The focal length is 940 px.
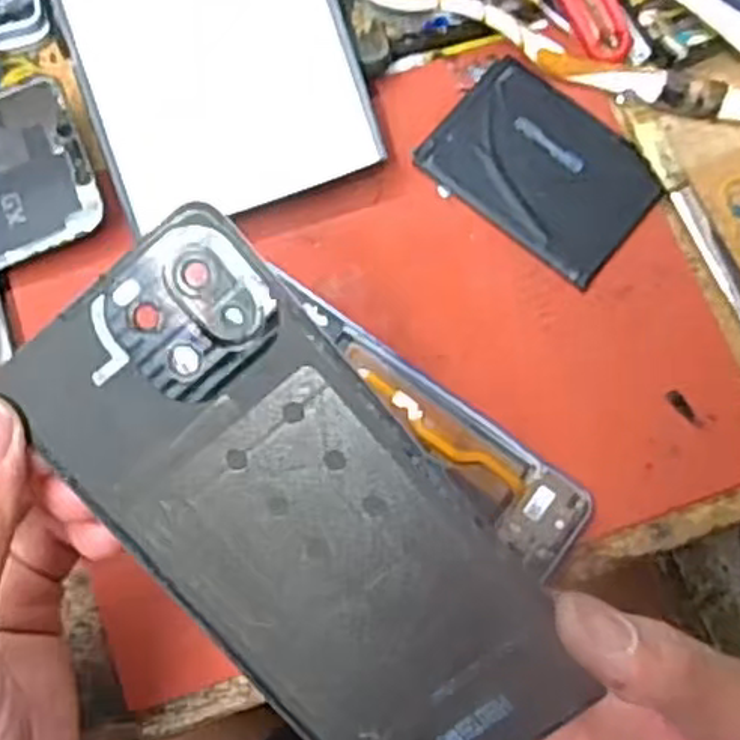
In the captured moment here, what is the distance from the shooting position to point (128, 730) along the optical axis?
322mm

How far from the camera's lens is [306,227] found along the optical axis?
37.1cm

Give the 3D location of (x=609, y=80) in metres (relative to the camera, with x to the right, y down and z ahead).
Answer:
(0.096, -0.116, 0.389)

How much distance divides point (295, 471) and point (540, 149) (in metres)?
0.21

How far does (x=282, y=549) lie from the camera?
22.9 centimetres

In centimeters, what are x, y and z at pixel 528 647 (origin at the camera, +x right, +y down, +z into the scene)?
(3.9, 6.8, 23.1)

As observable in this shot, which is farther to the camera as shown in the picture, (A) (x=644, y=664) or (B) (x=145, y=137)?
(B) (x=145, y=137)

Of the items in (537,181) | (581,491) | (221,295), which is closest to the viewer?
(221,295)

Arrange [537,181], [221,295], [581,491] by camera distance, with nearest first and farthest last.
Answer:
1. [221,295]
2. [581,491]
3. [537,181]

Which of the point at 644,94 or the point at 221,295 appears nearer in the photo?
the point at 221,295

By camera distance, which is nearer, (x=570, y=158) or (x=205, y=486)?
(x=205, y=486)

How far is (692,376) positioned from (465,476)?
0.322 ft

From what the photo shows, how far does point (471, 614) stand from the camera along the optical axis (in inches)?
9.14

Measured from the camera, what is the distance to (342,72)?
0.38 meters

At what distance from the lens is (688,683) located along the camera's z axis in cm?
22.6

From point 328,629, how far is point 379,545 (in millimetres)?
26

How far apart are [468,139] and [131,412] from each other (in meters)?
0.21

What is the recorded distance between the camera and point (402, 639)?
23.5cm

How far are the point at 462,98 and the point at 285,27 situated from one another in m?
0.08

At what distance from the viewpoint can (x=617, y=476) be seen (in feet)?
1.15

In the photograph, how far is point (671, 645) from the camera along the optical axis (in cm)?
22.7

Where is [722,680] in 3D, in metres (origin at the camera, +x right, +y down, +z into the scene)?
(0.086, 0.076, 0.233)

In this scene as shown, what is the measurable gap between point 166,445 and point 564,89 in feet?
0.81
